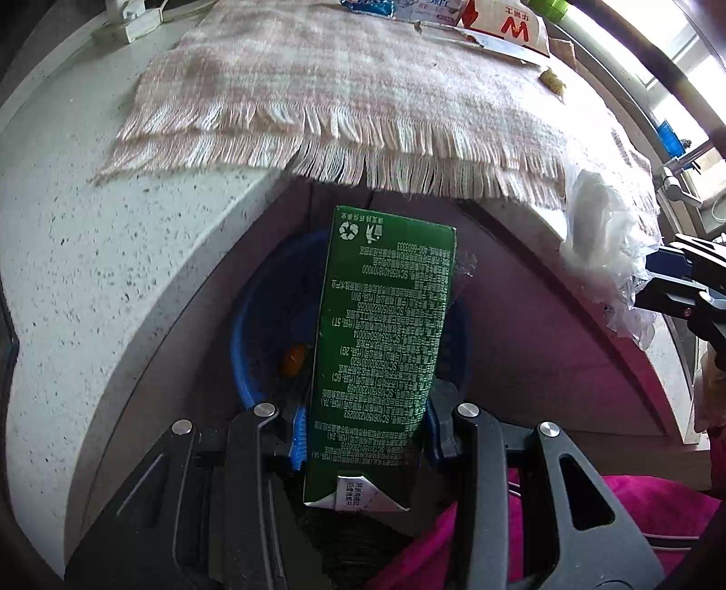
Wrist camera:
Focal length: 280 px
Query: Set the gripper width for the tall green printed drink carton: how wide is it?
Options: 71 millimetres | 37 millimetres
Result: 37 millimetres
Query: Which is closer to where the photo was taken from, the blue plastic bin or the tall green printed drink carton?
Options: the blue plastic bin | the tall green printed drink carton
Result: the tall green printed drink carton
